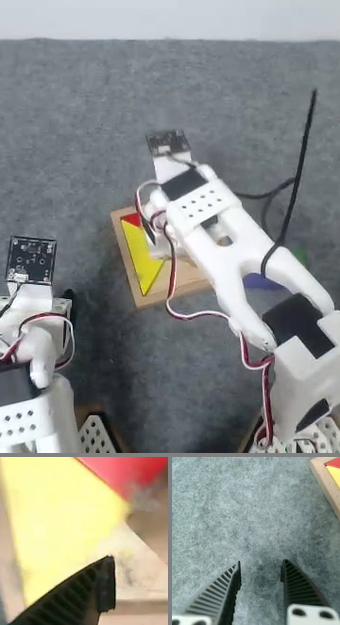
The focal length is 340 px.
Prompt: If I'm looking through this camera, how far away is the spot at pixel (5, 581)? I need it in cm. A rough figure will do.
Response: About 16 centimeters.

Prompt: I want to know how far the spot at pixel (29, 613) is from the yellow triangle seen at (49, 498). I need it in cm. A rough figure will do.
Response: About 6 centimeters.

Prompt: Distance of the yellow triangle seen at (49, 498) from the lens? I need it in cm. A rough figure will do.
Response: About 14 centimeters.

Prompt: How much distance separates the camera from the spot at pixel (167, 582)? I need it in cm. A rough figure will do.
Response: About 15 centimeters.

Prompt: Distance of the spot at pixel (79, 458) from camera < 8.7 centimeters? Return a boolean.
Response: False

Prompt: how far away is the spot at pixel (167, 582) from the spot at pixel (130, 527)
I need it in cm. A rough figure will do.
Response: About 3 centimeters.

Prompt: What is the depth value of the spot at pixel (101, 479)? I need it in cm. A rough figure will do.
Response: About 13 centimeters.

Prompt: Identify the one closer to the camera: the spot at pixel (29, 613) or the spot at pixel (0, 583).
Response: The spot at pixel (29, 613).

